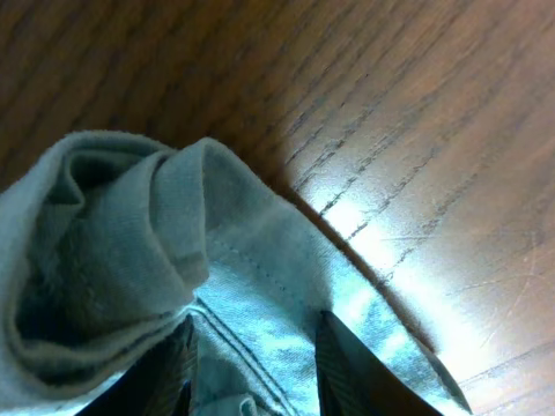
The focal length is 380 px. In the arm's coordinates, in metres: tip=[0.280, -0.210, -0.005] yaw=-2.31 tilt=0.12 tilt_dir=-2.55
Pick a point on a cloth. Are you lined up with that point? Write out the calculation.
Cloth: at (139, 236)
Where the gripper would land: (251, 336)
Error right in the image ≈ -0.022 m
Error up in the image ≈ 0.039 m
Image right, in the arm's axes = (cos(yaw), sin(yaw)) = (cos(-2.31), sin(-2.31)) = (-0.674, -0.739)
Image up, in the arm's axes = (-sin(yaw), cos(yaw)) = (0.739, -0.674)
Move = error right · image right + error up · image up = -0.022 · (-0.674, -0.739) + 0.039 · (0.739, -0.674) = (0.044, -0.010) m
Target = tip + move = (0.280, -0.210) + (0.044, -0.010) = (0.324, -0.220) m
Distance to move = √(0.044² + (-0.010)²) = 0.045 m
Lined up (within 0.02 m)? 0.045 ≥ 0.02, so no
